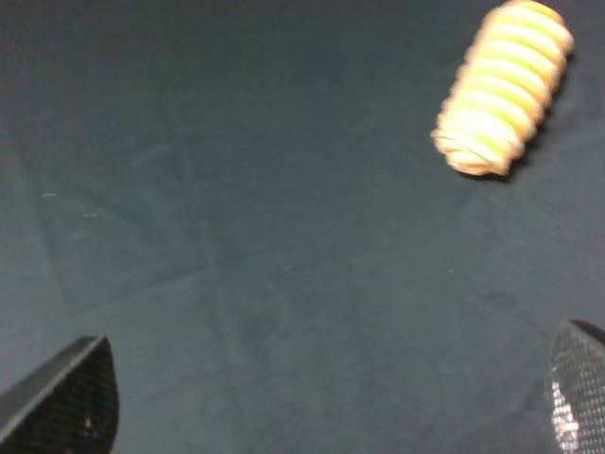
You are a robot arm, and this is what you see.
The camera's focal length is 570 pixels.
What distance separates point (283, 324) from the camera? I need it in millimeters. Just the number.
390
Point (47, 229) — depth? I need it in millimeters. Just the number.
440
camera to point (75, 211) longer than camera to point (320, 438)?
yes
Point (47, 229) and point (283, 324): distance? I need it in millimeters. Just the number.
198
Okay, point (288, 379) versus point (143, 79): which one's closer to the camera?
point (288, 379)
Estimate the distance from the camera to point (435, 326). I need it in millimeters. Just the number.
379
how far is it point (75, 211) to point (288, 379)
I need it in millimeters. Just the number.
211
